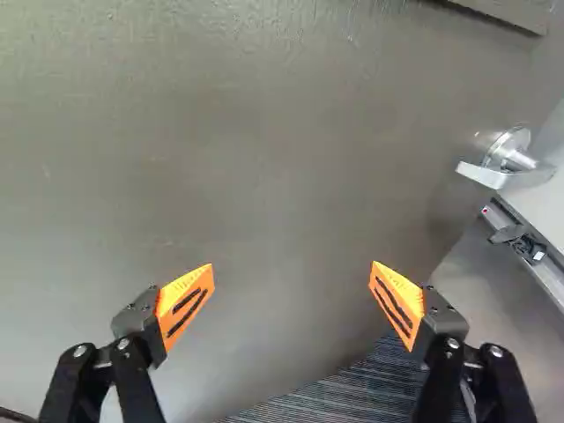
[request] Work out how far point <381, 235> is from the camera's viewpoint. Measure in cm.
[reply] 33.7
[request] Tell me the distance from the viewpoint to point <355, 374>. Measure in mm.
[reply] 913
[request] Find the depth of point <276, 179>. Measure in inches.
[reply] 8.1
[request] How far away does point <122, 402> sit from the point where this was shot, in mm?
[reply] 81
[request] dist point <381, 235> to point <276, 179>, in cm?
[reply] 21.7
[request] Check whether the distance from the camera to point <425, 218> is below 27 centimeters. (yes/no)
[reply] No
